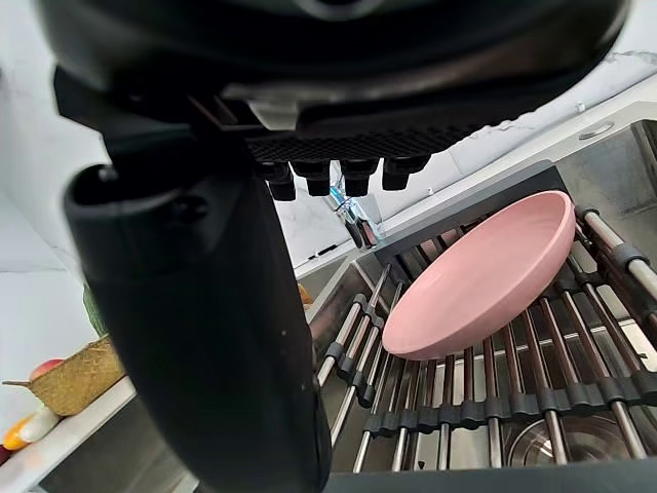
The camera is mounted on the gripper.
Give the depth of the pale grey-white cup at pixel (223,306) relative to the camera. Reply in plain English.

The camera can't see the pale grey-white cup from here.

At what distance from the camera does the surface at (615,179) appear? Reply in plain English.

Its depth is about 301 millimetres.

How much is the distance from the surface at (10,157) to the surface at (249,282)? Reply in plain English.

Just about 1353 millimetres.

which is deeper the surface at (137,453) or the pink dish at pixel (482,273)
Reply in plain English.

The surface at (137,453) is further away.

